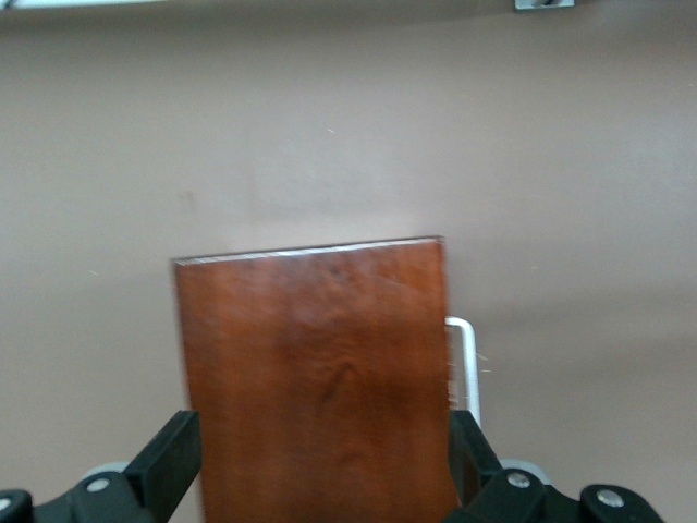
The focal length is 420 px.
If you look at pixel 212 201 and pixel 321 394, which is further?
pixel 212 201

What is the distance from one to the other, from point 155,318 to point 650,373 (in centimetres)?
73.6

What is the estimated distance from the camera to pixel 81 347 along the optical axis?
0.610 metres

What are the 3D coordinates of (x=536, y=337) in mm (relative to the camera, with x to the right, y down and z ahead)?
(272, 104, 619)

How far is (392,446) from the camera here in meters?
0.411

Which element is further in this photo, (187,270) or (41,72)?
(41,72)

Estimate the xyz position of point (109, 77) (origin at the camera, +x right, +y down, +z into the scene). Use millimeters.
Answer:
(-341, -265, 589)

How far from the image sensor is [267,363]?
0.403 metres

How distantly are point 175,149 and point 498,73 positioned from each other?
471mm

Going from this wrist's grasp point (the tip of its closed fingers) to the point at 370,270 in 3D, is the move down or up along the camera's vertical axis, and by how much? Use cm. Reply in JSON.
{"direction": "up", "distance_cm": 5.8}

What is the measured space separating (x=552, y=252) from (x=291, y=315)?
16.31 inches

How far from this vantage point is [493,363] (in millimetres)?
620

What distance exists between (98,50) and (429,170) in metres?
0.495

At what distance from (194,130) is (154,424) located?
431mm

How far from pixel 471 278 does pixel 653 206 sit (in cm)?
28.8

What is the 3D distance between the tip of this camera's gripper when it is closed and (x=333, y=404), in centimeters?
25.3

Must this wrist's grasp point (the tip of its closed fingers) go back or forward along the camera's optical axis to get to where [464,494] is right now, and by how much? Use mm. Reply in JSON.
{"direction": "back", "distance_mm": 35}

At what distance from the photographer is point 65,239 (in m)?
0.601

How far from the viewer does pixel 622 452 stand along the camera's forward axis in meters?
0.630

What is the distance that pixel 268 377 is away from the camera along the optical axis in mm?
404

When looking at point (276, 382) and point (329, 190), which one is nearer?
point (276, 382)

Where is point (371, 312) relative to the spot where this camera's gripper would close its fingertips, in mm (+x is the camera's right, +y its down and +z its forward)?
(29, -19, 238)

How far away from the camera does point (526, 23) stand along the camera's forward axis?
593mm

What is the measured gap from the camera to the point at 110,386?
613 millimetres

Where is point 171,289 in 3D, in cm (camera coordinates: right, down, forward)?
(-26.0, 3.3, 60.8)
